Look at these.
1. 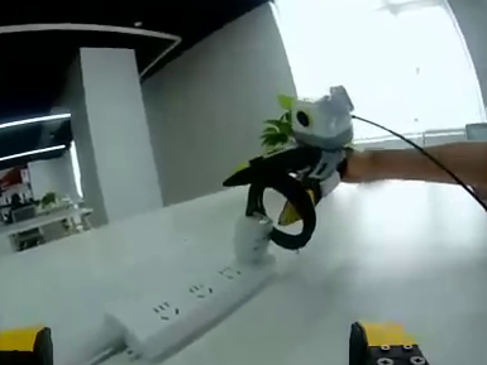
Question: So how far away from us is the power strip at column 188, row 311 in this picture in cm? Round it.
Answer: 22 cm

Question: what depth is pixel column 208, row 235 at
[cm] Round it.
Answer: 57 cm

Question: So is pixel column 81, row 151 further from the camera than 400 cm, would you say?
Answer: No

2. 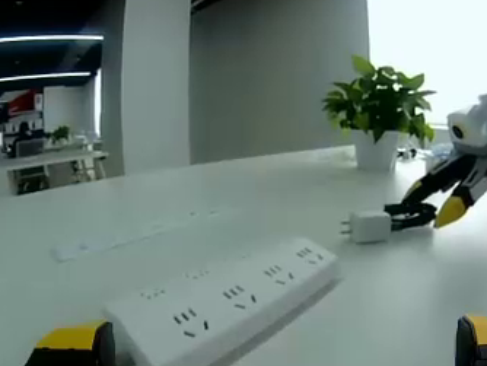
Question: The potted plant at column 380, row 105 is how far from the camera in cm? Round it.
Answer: 84 cm

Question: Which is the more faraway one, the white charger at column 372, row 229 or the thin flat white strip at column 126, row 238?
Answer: The thin flat white strip

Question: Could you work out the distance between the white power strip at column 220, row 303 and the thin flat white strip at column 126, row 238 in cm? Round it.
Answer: 26 cm

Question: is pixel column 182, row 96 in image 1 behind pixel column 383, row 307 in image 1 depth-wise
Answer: Yes

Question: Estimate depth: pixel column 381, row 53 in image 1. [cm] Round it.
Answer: 187 cm

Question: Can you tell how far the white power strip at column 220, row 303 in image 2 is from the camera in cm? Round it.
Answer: 21 cm

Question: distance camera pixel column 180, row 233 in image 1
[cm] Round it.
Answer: 61 cm

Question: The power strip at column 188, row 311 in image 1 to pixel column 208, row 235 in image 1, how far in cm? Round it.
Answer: 35 cm

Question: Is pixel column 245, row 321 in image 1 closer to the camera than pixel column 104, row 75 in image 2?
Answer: Yes

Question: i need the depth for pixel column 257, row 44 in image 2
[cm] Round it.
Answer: 303 cm

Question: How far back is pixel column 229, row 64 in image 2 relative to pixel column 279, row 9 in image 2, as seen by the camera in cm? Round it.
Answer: 63 cm

